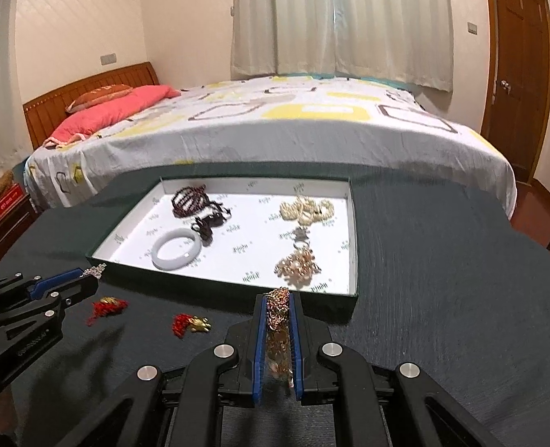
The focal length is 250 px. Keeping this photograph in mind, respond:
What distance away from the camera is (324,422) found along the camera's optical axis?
0.455 feet

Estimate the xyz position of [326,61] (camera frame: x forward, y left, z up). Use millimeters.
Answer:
(1479, -353, 1157)

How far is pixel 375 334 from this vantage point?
0.195m

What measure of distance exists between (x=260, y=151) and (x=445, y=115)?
1.797 meters

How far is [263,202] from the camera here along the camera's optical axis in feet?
1.228

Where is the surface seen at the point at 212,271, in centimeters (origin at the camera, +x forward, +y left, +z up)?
(27.1, 7.0, -5.4)

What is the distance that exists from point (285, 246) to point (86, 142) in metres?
1.018

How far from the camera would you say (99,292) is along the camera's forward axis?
25.3 cm

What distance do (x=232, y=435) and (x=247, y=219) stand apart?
0.267 meters

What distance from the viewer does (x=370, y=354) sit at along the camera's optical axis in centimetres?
17.9

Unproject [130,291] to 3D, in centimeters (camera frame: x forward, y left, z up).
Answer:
(25.4, 17.2, -7.8)

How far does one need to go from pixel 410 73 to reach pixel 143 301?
1.934m

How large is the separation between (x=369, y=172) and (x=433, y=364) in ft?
1.240

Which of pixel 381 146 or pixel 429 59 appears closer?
pixel 381 146

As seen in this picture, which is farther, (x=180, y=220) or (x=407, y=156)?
(x=407, y=156)

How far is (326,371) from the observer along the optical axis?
0.066 m

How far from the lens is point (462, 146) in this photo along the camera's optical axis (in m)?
0.413

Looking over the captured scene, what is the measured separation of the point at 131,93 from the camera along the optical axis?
1257 mm

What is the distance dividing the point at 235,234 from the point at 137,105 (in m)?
1.380

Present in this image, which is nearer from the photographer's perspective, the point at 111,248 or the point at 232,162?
the point at 111,248

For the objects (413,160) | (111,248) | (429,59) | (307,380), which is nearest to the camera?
(307,380)

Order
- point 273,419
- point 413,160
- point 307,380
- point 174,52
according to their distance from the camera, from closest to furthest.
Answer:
point 307,380 < point 273,419 < point 413,160 < point 174,52

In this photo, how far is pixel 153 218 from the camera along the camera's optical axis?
1.218ft
